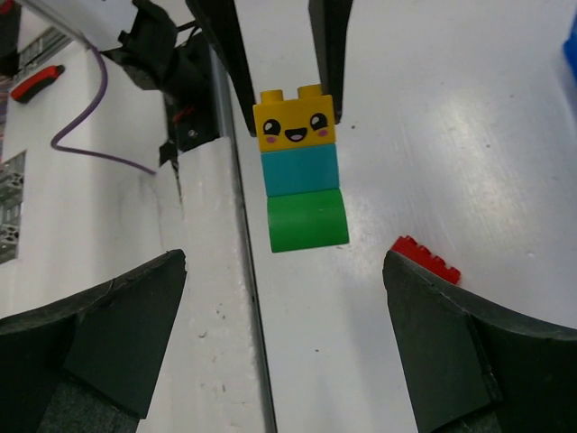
Camera depth of the red lego @ <406, 245> relative to the green brick @ <309, 220>: farther.
The horizontal direction the red lego @ <406, 245> must move in the image to reach the green brick @ <309, 220> is left.
